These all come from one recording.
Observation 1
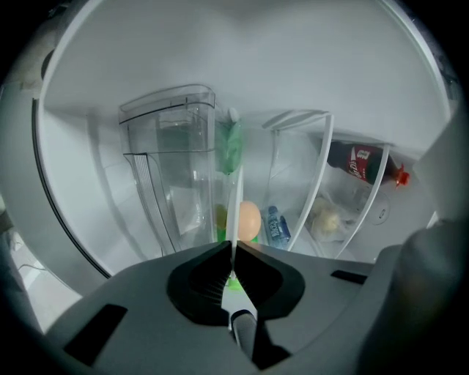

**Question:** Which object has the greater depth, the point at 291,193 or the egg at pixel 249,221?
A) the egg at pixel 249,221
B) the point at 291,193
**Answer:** B)

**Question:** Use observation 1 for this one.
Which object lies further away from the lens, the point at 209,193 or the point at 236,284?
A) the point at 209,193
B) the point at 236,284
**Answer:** B)

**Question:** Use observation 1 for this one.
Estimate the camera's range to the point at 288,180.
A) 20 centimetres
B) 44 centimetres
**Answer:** B)

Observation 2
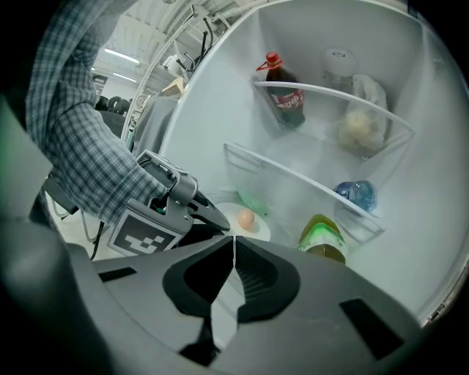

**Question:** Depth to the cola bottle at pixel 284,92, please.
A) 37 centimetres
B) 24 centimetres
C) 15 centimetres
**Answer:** B)

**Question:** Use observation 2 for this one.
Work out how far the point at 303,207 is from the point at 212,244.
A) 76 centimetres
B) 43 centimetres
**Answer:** B)

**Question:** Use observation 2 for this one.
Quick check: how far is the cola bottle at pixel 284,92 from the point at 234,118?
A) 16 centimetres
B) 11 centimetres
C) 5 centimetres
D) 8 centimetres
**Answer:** A)

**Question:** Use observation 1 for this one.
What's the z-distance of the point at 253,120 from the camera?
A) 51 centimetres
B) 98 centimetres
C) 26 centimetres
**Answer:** C)

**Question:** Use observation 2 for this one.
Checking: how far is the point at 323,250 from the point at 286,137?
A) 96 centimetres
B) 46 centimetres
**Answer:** B)

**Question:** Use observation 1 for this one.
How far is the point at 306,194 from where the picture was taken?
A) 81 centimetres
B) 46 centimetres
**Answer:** B)

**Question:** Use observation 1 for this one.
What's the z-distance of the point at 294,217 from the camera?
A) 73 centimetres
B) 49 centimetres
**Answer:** B)

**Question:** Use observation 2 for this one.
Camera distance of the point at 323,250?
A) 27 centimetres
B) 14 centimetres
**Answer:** B)

